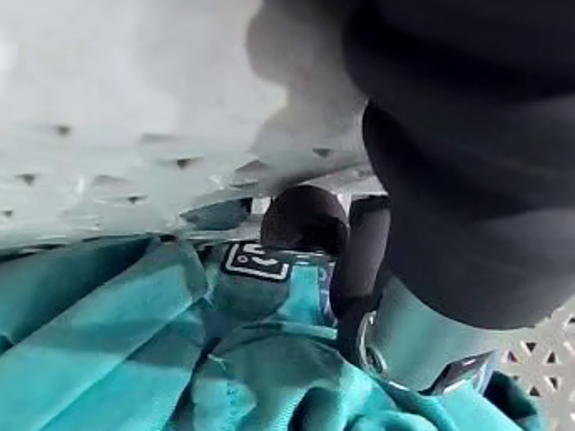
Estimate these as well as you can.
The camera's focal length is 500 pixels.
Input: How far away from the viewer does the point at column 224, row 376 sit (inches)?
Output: 4.2
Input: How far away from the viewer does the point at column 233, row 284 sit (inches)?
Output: 5.4
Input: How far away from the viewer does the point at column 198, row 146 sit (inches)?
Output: 3.3
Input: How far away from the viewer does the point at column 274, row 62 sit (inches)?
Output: 2.6
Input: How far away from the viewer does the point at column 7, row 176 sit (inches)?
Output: 3.1
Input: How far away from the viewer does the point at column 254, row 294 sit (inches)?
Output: 6.0
